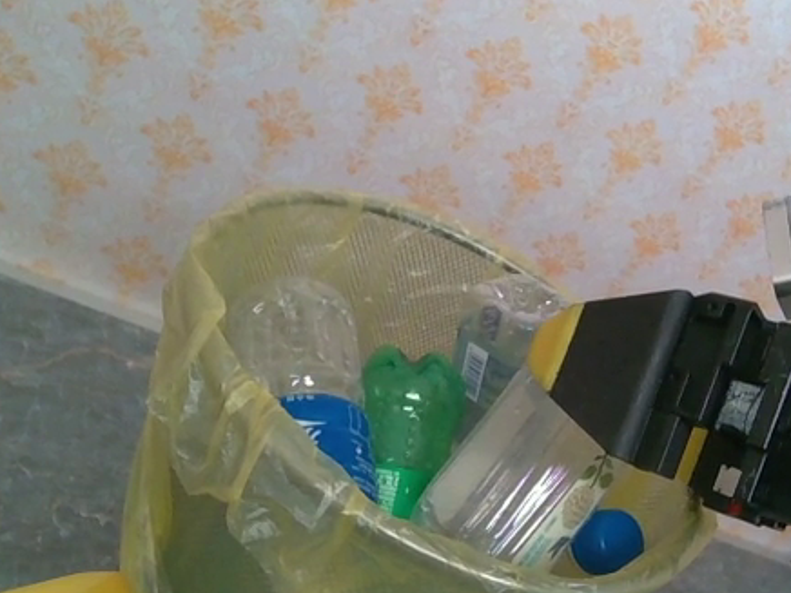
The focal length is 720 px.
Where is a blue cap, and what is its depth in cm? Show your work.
Position in the image: (608, 541)
Edges: (581, 568), (632, 517)
Size in pixels = sqrt((632 - 581)**2 + (568 - 517)**2) = 72 px
Real size ~ 3.4 cm
Depth = focal length * real size / size in pixels = 720 * 3.4 / 72 = 34.0 cm
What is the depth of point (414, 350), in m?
0.493
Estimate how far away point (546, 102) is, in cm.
61.4
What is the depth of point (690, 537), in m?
0.313
